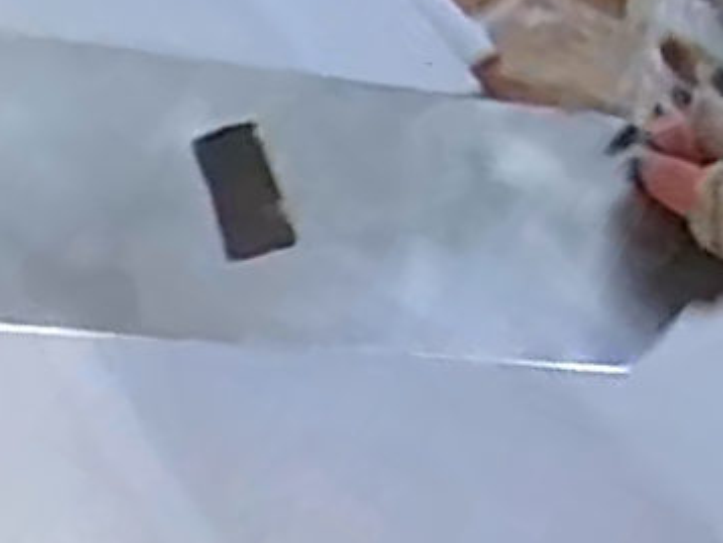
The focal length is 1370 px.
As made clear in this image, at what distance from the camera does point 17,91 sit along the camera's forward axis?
442 mm

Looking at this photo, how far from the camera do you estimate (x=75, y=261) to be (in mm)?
447

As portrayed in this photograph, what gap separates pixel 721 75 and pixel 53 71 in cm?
50.8

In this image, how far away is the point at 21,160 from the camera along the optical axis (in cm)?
44.0

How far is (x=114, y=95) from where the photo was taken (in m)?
0.456

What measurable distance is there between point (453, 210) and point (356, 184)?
42mm

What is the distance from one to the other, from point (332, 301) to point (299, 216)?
0.032 m

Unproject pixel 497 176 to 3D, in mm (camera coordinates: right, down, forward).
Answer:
(50, -35, 510)

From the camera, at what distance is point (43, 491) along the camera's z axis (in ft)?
1.758

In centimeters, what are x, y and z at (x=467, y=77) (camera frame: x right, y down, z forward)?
(5.7, -10.5, 74.2)

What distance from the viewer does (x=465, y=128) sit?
50.1 cm

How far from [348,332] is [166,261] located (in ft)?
0.223

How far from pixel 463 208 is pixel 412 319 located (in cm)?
4.7

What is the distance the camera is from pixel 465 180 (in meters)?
0.505

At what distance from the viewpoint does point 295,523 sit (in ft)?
1.801

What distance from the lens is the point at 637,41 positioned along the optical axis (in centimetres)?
81.9

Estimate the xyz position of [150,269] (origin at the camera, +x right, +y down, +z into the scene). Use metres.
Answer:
(-0.070, -0.001, 0.456)
